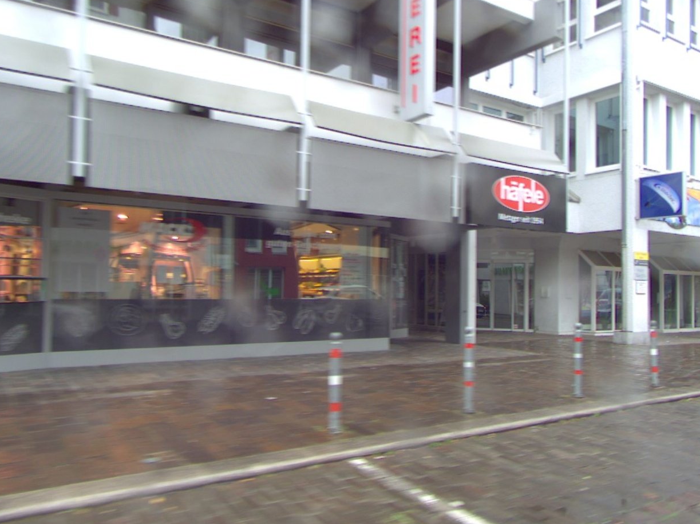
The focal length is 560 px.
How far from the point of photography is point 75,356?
8275mm

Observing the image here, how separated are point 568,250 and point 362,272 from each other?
892 cm

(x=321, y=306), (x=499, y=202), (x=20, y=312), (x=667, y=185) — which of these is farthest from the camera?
(x=667, y=185)

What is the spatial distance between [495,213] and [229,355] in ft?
17.1

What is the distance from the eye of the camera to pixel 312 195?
8.07 m

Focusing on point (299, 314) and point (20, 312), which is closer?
point (20, 312)

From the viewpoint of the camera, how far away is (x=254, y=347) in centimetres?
1009

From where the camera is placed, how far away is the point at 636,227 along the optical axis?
50.1 ft

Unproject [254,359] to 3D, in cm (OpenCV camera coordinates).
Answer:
(-164, 161, 954)

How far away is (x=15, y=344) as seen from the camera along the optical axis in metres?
7.70

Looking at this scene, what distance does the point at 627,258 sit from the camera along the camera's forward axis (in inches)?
591

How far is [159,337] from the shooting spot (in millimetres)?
9058

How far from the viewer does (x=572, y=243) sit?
18.0 m

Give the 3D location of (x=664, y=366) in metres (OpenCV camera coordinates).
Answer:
(5.18, 1.67, 9.83)

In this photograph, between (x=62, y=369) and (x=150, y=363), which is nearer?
(x=62, y=369)

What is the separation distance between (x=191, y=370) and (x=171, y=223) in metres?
2.66

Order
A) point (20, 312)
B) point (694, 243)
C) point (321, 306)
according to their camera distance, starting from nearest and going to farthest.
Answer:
point (20, 312)
point (321, 306)
point (694, 243)

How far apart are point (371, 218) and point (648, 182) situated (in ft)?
25.0

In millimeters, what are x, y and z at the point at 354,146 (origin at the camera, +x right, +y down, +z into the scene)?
(44, -1671, 8534)

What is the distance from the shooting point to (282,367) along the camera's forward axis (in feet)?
27.9

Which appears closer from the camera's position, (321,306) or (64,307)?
(64,307)

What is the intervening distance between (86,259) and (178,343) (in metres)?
2.00

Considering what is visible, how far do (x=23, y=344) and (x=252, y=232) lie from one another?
4190 millimetres
